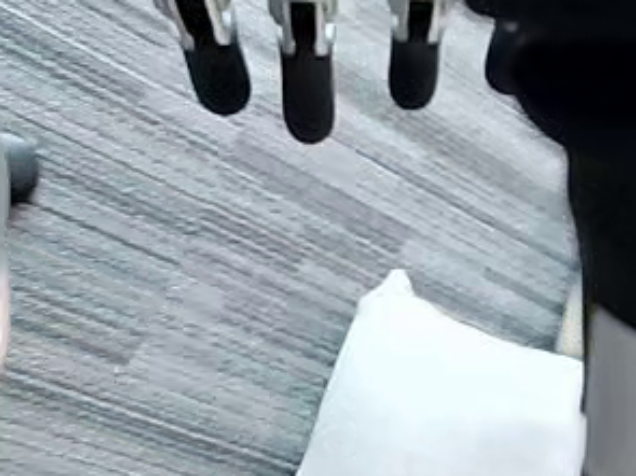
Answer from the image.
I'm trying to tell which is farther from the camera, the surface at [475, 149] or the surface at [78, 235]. The surface at [475, 149].
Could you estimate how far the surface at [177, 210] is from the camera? 586 mm.
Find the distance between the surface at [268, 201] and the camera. 616 mm.
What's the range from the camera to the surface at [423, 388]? 518 mm.
